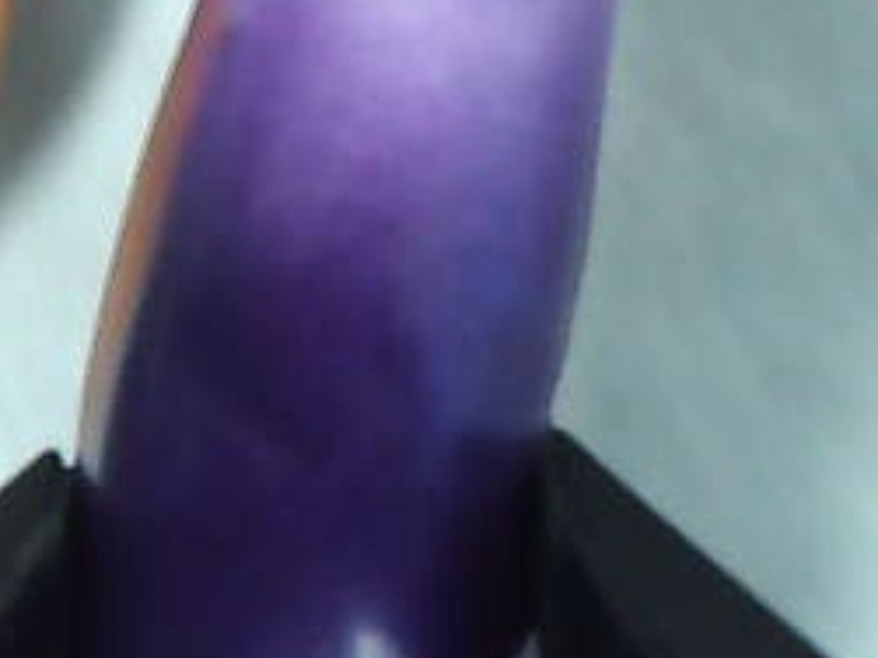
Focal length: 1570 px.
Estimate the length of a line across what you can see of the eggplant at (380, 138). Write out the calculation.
Actual span ≈ 3.0 cm
Opposite edges: (160, 113), (591, 163)
Span in the image = √((591 − 160)² + (163 − 113)²) = 434 px
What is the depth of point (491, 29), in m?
0.102
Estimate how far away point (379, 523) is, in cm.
9.8
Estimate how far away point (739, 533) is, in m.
0.218
